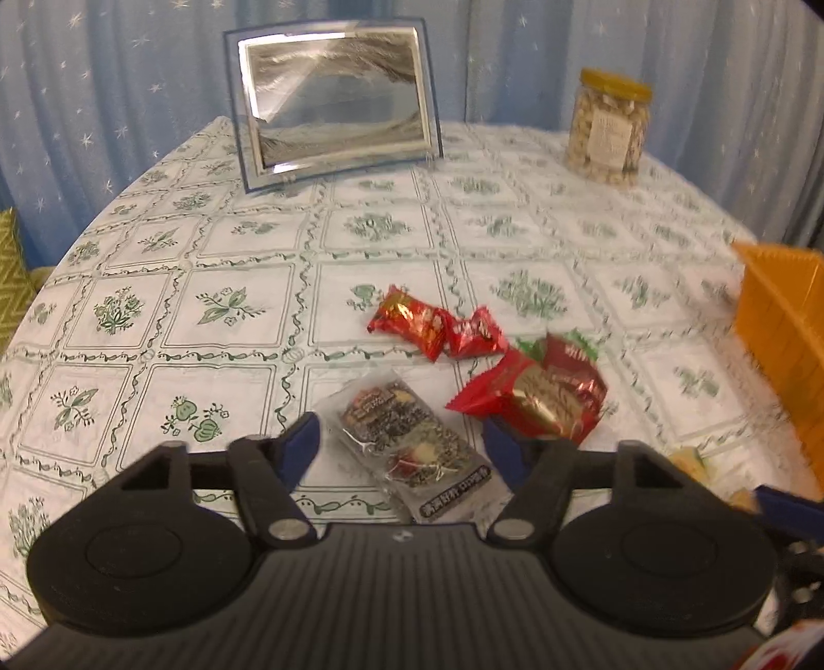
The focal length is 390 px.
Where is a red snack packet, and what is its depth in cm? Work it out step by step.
Position in the image: (401, 315)
Edges: (378, 307), (444, 339)
Apparent span = √((444 − 378)² + (339 − 307)²) = 73 px
Actual span ≈ 4.2 cm
Distance = focal length × actual span ÷ apparent span = 390 × 4.2 ÷ 73 = 22.4 cm
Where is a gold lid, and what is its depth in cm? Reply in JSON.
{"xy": [613, 84], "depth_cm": 32.8}
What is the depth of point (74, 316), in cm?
22.6
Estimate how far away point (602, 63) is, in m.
0.503
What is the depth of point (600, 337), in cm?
22.2
